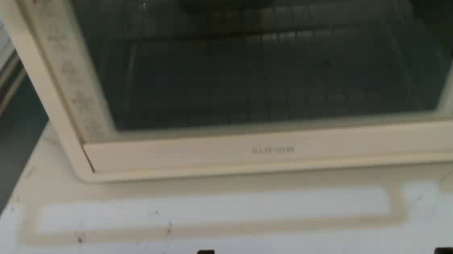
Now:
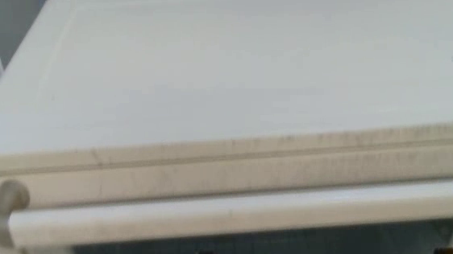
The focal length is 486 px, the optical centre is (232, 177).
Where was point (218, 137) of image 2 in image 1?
out of view
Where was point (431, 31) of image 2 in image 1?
out of view
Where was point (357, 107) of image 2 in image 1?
out of view
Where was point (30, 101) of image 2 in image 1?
out of view
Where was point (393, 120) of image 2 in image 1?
out of view
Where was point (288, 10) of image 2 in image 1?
out of view
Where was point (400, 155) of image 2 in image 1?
out of view
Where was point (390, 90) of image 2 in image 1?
out of view
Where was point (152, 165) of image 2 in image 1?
out of view
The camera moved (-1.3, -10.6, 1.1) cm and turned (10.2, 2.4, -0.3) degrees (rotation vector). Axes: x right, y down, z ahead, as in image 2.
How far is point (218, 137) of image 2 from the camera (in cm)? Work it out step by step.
Same point in image 1: out of view, so can't triangulate
Depth ≈ 34.5 cm
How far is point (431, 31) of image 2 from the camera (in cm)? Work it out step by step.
Same point in image 1: out of view, so can't triangulate
Depth ≈ 45.6 cm
